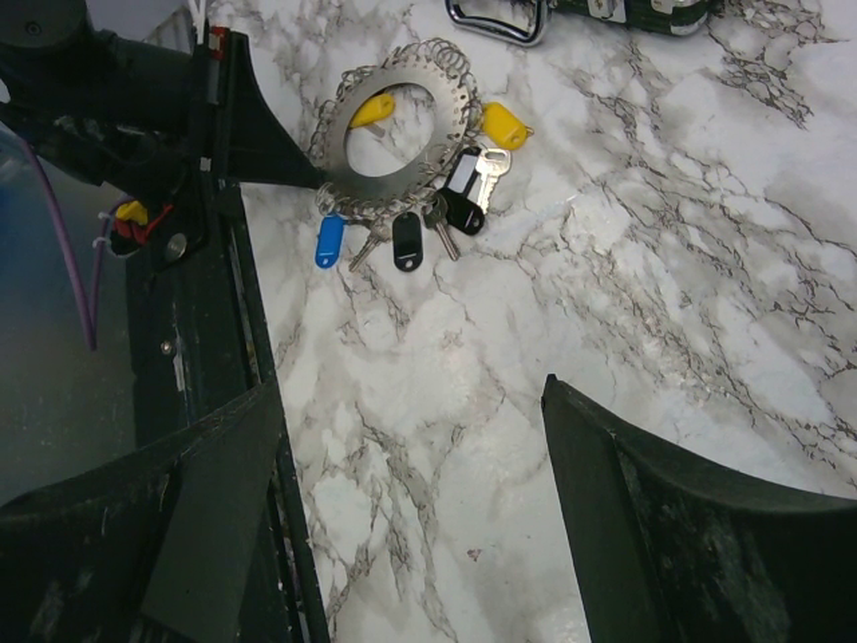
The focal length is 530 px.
Which is nearer the right edge of the frame, the yellow key near (x=501, y=123) or the blue-capped key near (x=331, y=228)? -> the yellow key
If you removed whichever of the blue-capped key near (x=331, y=228) or the yellow key near (x=501, y=123) is further left in the image, which would remain? -> the yellow key
